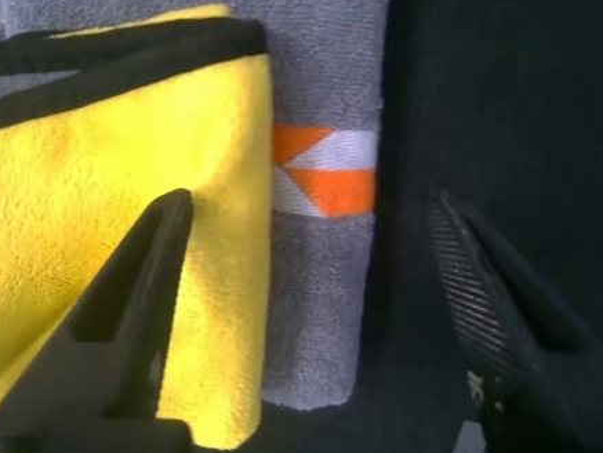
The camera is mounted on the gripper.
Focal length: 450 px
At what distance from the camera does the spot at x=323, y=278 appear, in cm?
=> Close to 17.4 centimeters.
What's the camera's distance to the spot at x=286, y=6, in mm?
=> Approximately 149 millimeters.
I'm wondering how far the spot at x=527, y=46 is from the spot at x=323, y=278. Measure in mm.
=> The distance is about 115 millimeters.
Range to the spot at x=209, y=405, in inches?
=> The spot at x=209, y=405 sits about 6.1 inches away.
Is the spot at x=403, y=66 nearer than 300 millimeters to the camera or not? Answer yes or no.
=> yes
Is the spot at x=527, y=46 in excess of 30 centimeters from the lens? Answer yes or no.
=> no
